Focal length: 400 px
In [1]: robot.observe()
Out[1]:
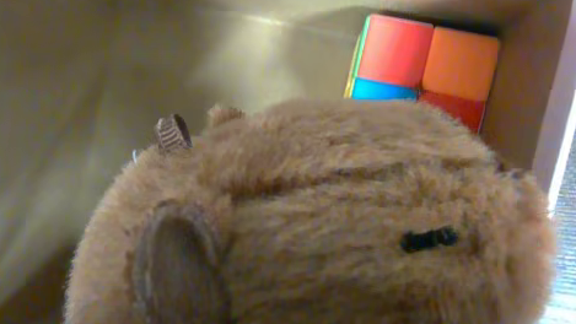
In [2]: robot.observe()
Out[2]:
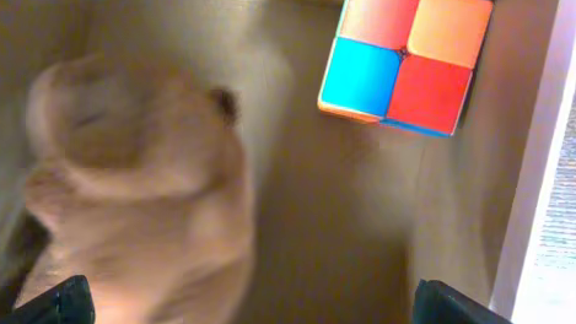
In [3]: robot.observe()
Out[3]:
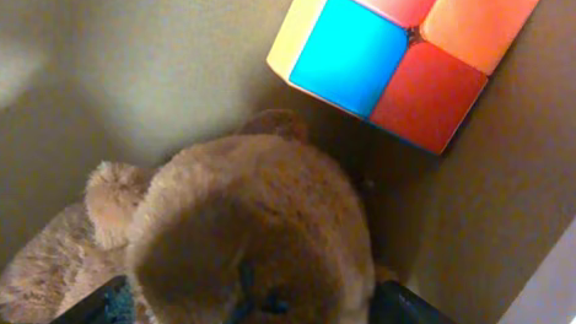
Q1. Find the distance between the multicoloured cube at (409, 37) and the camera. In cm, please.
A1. 10.1 cm

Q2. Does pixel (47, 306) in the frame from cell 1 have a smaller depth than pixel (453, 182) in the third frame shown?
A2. No

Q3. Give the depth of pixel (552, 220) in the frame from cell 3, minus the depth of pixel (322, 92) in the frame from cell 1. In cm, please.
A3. -13.1 cm

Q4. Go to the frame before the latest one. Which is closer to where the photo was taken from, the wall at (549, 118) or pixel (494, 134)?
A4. The wall at (549, 118)

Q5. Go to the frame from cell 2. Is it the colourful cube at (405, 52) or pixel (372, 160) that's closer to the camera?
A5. The colourful cube at (405, 52)

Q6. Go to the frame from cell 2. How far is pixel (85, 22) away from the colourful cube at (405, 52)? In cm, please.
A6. 16.3 cm

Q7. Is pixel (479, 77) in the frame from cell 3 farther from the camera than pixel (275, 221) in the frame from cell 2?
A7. No

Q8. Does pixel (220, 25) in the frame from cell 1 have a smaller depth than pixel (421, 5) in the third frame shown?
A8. No

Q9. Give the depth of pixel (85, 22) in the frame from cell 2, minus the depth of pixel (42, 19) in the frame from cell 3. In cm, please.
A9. 6.9 cm

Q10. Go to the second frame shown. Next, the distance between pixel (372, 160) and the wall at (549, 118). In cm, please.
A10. 10.3 cm

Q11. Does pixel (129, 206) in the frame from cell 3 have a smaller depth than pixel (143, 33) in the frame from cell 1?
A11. Yes

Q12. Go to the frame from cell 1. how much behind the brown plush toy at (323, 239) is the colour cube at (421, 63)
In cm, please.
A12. 9.6 cm

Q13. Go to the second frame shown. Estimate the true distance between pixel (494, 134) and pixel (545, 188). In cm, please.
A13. 2.6 cm

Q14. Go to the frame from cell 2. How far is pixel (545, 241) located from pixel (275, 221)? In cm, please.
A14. 12.9 cm

